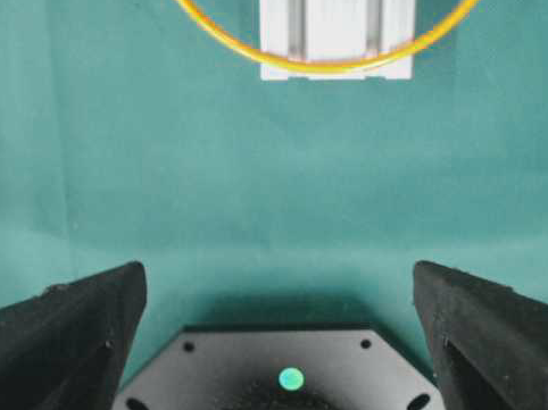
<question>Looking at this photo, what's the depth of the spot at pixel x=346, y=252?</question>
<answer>Approximately 37.4 cm.</answer>
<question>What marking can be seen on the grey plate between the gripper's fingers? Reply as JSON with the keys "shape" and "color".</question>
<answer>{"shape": "round dot", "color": "green"}</answer>
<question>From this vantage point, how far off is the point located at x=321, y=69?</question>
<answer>Approximately 30.7 cm.</answer>
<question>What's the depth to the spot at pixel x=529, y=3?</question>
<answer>Approximately 32.2 cm.</answer>
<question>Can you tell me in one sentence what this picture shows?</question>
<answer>A gripper with two dark fingers is held over a teal surface, with a white grooved object and a curved yellow-orange strand at the top of the view.</answer>
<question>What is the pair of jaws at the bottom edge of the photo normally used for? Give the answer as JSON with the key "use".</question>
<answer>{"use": "grasping and holding objects"}</answer>
